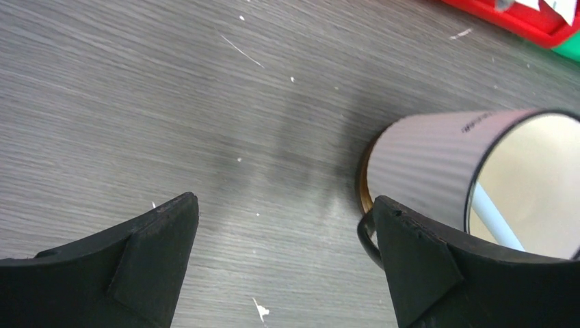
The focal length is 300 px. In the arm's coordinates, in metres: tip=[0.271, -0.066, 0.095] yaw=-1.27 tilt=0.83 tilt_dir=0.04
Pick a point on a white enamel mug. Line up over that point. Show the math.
White enamel mug: at (530, 194)
Going straight down, the gripper lands at: (258, 180)
Gap right in the picture ≈ 0.147 m
Gap up in the picture ≈ -0.002 m
Picture right, in the arm's axes = (cos(yaw), sin(yaw)) = (cos(-1.27), sin(-1.27)) = (0.296, -0.955)
Picture up, in the arm's axes = (-sin(yaw), cos(yaw)) = (0.955, 0.296)
Move = gap right * picture right + gap up * picture up = 0.147 * (0.296, -0.955) + (-0.002) * (0.955, 0.296) = (0.042, -0.141) m
Goal = tip + move = (0.271, -0.066) + (0.042, -0.141) = (0.313, -0.207) m
Length of the move = sqrt(0.042^2 + (-0.141)^2) = 0.147 m
Lined up already (within 0.02 m)? 0.147 >= 0.02, so no
